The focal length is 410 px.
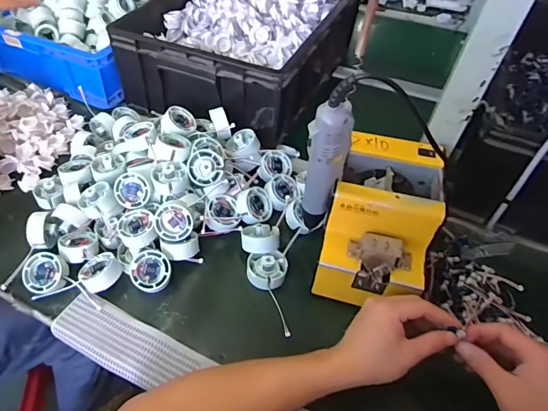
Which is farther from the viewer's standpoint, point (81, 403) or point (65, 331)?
point (81, 403)

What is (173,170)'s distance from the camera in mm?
601

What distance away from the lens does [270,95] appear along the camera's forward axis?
0.663 metres

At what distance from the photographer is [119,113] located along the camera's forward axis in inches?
29.95

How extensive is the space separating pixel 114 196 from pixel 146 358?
0.796 feet

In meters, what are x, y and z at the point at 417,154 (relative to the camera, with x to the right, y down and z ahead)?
(0.182, -0.066, 0.555)

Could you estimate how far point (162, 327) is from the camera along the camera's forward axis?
50.9 cm

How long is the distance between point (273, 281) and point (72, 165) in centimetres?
38.5

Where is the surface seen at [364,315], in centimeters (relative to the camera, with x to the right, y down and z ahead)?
(9.3, 11.6, 44.7)

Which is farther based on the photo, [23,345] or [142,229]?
[23,345]

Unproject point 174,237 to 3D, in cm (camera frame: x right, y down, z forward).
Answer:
(-14.2, 4.5, 56.7)

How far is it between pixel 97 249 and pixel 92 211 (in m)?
0.062

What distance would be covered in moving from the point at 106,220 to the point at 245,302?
237mm

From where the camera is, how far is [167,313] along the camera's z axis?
1.711 ft

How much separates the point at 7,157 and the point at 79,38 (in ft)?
1.015

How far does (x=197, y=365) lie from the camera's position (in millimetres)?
488

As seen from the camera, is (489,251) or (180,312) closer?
(180,312)

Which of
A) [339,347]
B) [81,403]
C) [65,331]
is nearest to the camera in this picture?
[339,347]

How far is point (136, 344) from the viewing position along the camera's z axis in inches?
19.60

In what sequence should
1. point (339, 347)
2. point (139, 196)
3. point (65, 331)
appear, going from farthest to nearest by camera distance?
1. point (139, 196)
2. point (65, 331)
3. point (339, 347)

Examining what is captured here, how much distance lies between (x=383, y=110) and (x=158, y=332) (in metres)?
0.711

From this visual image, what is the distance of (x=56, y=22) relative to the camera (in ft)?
2.694

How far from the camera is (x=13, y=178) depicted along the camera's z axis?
66.5cm
